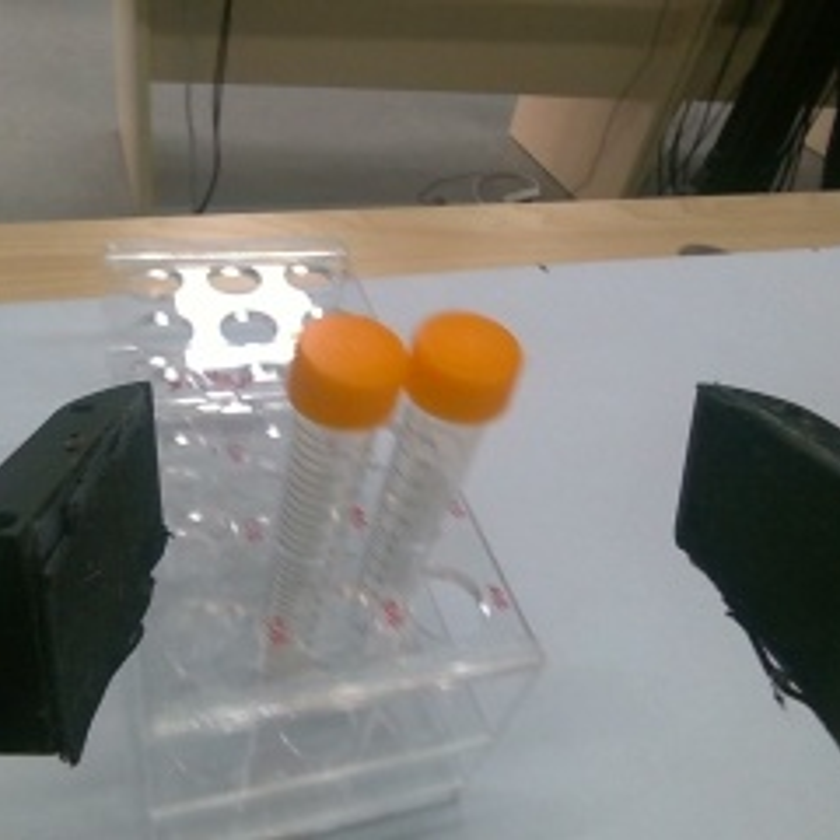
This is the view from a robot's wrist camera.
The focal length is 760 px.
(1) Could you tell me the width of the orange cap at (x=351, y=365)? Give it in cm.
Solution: Somewhere near 1.8 centimeters.
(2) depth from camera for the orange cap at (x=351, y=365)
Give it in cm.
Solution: About 13.1 centimeters.
